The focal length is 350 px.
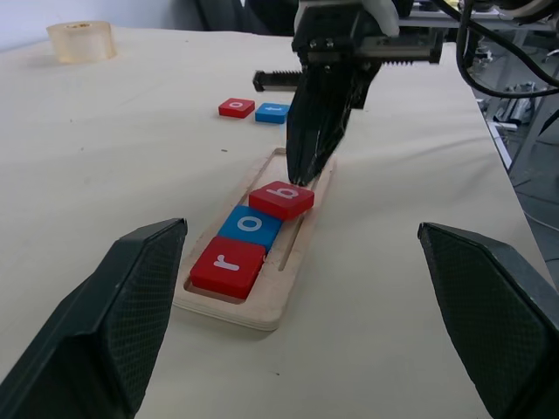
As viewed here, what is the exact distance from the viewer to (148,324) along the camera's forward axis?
75mm

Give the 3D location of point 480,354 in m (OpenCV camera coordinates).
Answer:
(0.043, 0.031, 0.073)

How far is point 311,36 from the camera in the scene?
0.599 feet

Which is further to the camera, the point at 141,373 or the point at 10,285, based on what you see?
the point at 10,285

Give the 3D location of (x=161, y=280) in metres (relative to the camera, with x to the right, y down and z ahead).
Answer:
(-0.029, 0.017, 0.083)

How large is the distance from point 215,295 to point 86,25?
1.981 ft

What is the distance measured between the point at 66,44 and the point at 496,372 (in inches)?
27.45

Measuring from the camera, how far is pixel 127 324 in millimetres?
66

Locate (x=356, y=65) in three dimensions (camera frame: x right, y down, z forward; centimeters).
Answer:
(4.3, -8.3, 19.3)

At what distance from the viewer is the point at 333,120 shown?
0.631ft

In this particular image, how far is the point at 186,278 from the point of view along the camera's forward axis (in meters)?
0.180

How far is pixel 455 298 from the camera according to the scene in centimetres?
8.4

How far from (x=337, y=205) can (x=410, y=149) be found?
0.404ft

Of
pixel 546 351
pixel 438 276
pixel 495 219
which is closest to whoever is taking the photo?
pixel 546 351

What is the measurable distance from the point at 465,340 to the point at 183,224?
79mm

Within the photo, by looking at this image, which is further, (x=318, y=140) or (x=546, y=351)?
(x=318, y=140)

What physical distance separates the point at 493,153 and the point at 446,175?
7.3cm

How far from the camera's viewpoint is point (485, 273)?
0.072 m

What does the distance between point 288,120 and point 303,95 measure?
0.056ft

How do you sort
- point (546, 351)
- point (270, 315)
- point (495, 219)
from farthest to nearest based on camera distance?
1. point (495, 219)
2. point (270, 315)
3. point (546, 351)

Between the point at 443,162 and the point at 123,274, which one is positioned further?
the point at 443,162

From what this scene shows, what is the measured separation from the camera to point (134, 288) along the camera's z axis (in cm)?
6.8

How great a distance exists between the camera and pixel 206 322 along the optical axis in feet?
0.558
